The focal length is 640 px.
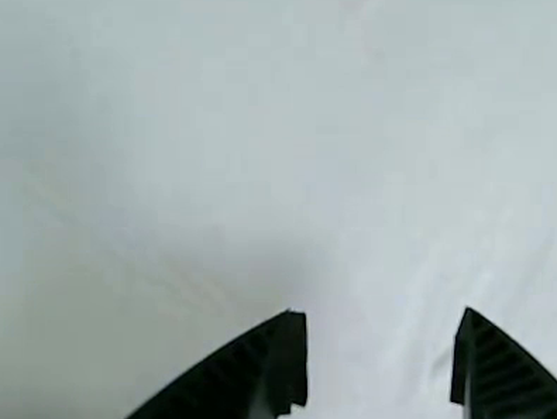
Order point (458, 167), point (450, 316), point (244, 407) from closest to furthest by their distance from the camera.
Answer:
point (244, 407) < point (450, 316) < point (458, 167)

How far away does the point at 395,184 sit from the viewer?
225mm

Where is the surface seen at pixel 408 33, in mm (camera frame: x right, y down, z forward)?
(55, -74, 266)

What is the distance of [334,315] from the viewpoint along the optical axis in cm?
19.8

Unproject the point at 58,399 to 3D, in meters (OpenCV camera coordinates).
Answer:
(-0.061, 0.053, 0.183)

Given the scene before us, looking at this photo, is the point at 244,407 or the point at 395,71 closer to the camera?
the point at 244,407

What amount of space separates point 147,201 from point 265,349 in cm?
11.1

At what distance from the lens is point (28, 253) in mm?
208

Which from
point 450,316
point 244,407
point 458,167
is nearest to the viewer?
point 244,407

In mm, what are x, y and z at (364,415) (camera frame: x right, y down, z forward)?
(25, 60, 182)

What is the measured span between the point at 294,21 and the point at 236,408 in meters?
0.199

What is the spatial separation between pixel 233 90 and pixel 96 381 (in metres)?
0.117

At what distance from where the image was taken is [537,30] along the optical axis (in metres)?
0.271

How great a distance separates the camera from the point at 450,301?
20.1 cm

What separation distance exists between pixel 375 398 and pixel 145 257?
0.277 ft

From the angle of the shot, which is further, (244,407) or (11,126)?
(11,126)

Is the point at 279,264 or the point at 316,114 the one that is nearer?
the point at 279,264

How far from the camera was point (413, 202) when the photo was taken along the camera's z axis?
0.221 metres

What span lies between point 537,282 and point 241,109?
12.3cm

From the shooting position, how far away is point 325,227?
0.215 metres

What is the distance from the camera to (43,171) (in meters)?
0.224

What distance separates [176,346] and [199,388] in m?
0.087

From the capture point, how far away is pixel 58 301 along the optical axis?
199mm
